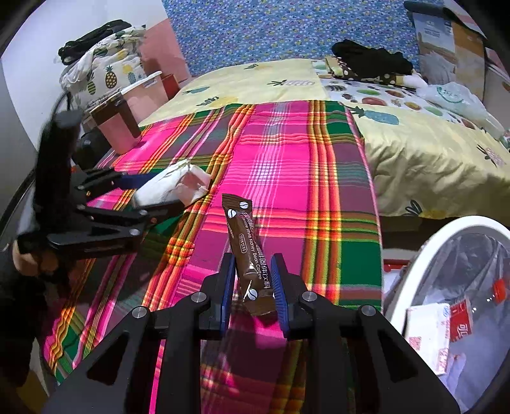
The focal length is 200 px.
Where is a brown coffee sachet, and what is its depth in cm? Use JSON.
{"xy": [252, 266], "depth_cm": 11.2}
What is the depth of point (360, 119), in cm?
39.9
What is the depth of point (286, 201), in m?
0.18
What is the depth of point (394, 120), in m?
0.38
